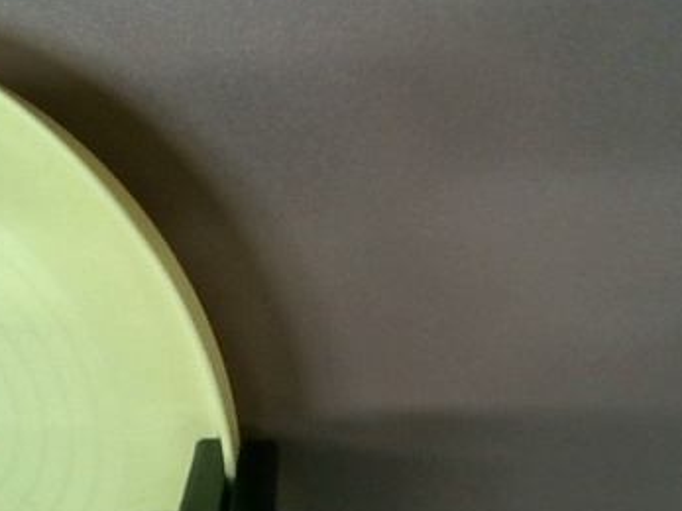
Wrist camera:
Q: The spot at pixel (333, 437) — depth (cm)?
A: 15.8
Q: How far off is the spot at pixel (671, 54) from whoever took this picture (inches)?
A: 4.9
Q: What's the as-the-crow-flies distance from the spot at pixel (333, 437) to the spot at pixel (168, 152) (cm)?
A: 6.7
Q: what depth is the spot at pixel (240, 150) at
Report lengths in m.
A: 0.141
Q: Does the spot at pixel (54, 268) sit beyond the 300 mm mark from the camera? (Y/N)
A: N
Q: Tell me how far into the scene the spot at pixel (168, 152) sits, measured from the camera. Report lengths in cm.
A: 14.4
